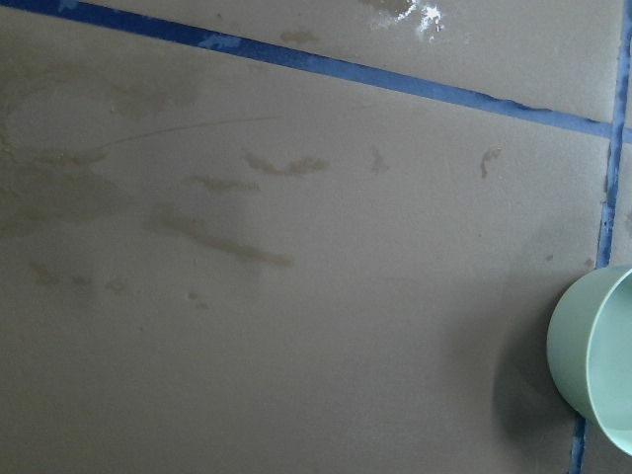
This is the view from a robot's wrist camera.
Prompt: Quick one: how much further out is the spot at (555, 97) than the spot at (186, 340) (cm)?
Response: approx. 5.0 centimetres

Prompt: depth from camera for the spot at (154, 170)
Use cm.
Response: approx. 23.4 centimetres

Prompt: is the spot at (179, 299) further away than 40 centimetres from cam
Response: no

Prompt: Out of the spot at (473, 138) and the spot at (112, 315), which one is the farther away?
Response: the spot at (473, 138)

